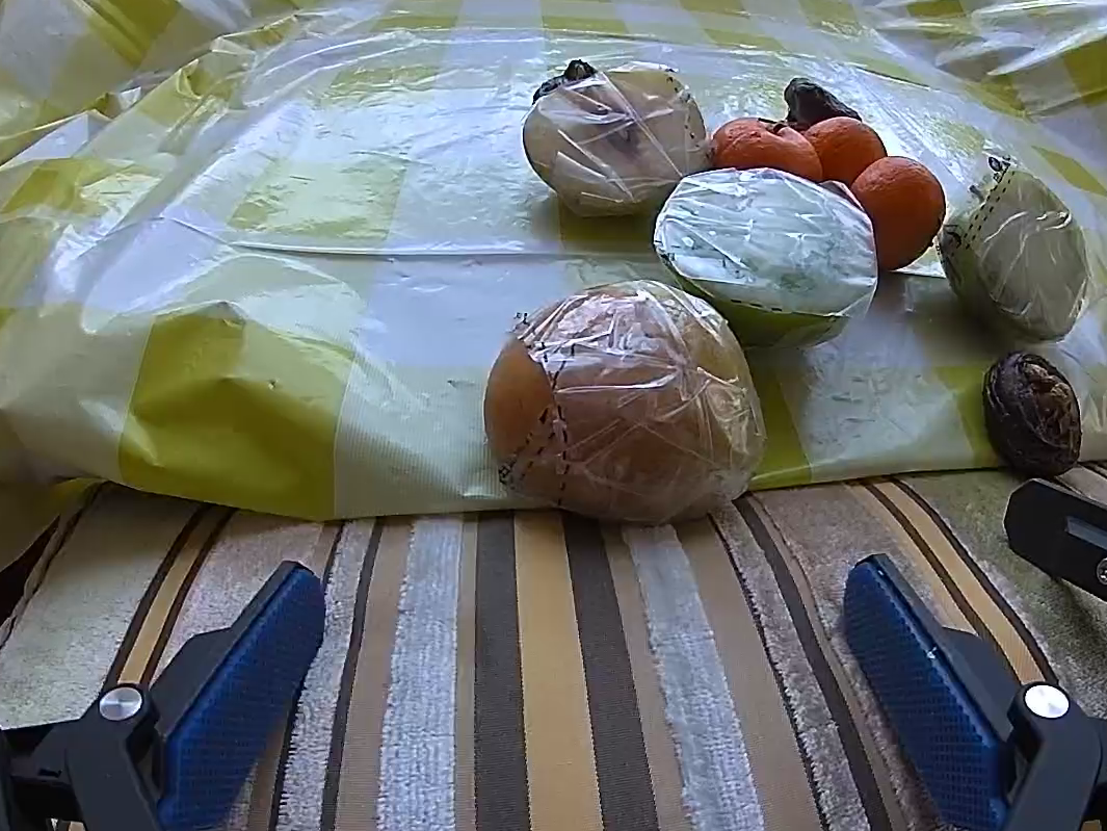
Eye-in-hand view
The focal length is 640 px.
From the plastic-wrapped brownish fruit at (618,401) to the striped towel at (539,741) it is 65 millimetres.
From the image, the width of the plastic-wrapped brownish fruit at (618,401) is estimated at 58 millimetres.
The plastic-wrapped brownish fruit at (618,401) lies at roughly 125 millimetres from the camera.
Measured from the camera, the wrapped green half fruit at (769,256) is 157 millimetres away.
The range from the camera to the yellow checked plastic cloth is 202 millimetres.
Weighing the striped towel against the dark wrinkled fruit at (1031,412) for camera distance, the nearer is the striped towel.
